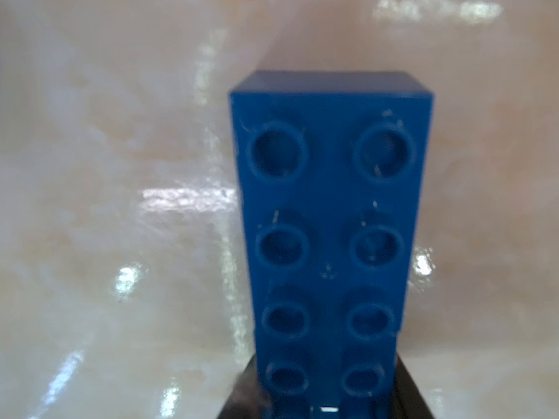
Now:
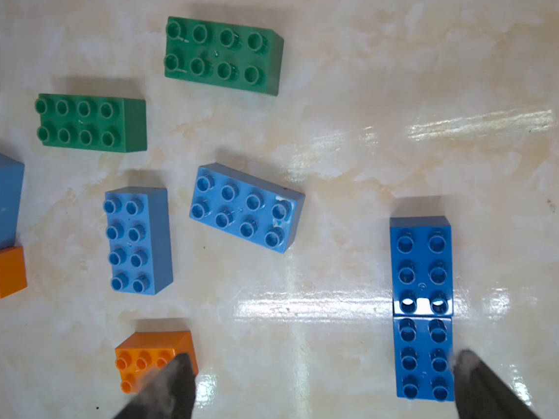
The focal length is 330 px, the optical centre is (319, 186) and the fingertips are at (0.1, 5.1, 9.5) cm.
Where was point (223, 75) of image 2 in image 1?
out of view
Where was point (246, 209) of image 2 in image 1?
out of view
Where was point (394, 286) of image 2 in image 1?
[247, 266]
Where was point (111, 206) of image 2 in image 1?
out of view
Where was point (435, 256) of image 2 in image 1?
[373, 190]
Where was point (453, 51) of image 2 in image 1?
out of view
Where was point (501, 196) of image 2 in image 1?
out of view
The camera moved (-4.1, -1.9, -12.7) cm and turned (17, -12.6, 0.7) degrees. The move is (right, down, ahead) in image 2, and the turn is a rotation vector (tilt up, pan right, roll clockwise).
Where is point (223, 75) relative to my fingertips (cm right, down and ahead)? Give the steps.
In image 1: out of view, so can't triangulate
Estimated depth: about 18.6 cm
Right of the camera: about -5.4 cm
Down from the camera: about -5.8 cm
From the fingertips = (right, down, depth) - fingertips = (-5.4, -5.8, 18.6) - (0.1, 5.1, 9.5) = (-5.5, -10.9, 9.1) cm
Between the fingers? no
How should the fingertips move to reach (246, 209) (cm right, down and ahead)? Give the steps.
In image 1: out of view, so can't triangulate
Estimated depth: about 19.6 cm
Right of the camera = (x - centre x) * depth / focal length = (246 - 319) * 19.6 / 330 = -4.3 cm
Down from the camera = (y - centre y) * depth / focal length = (209 - 186) * 19.6 / 330 = 1.4 cm
From the fingertips = (right, down, depth) - fingertips = (-4.3, 1.4, 19.6) - (0.1, 5.1, 9.5) = (-4.4, -3.7, 10.1) cm
Between the fingers? no
